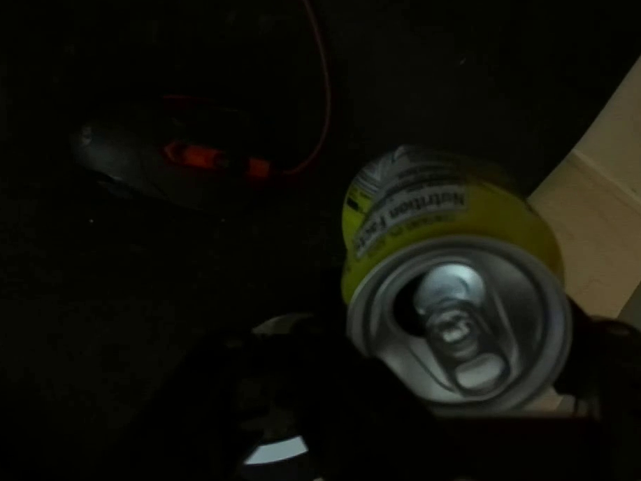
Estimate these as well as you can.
- Is it the surface at (268, 17) or the can seen at (516, 286) that's farther from the camera?
- The surface at (268, 17)
- Let me know the depth of the mouse seen at (174, 157). No need to be exact.
- 29cm
- At what distance from the camera does the surface at (501, 12) appear? No need to be exact.
- 32cm
- please estimate depth for the surface at (217, 36)
No need to be exact.
- 31cm
- Measure the mouse seen at (174, 157) to the surface at (547, 49), straight line. No need to be exact.
- 24cm
- At what distance from the camera does the surface at (300, 132) appear? No need to be exact.
- 32cm
- Measure the can seen at (516, 286) to the surface at (268, 17), straight line. No need to be exact.
- 25cm
